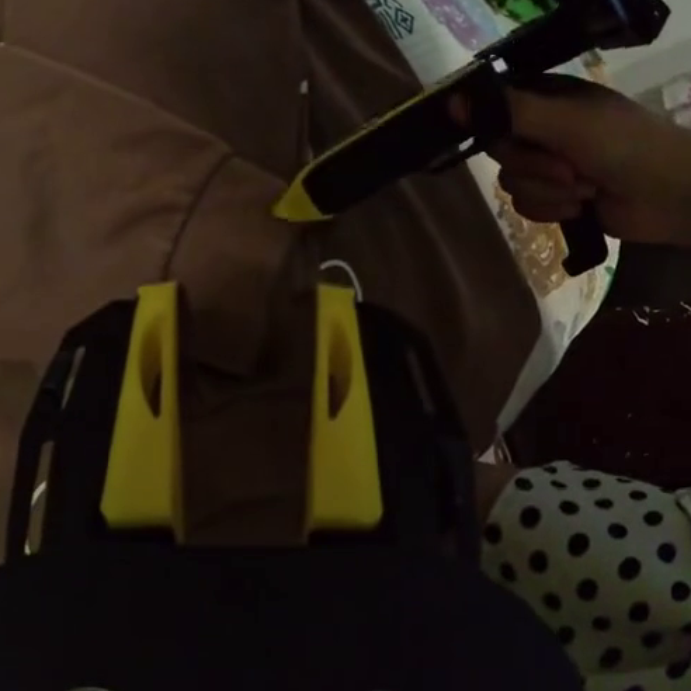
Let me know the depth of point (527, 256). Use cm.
roughly 49.6 centimeters

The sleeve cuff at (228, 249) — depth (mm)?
roughly 236 millimeters

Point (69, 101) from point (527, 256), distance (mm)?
roughly 525 millimeters

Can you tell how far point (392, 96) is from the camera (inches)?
roughly 13.4 inches

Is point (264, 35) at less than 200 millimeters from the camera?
no

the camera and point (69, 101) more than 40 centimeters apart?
no

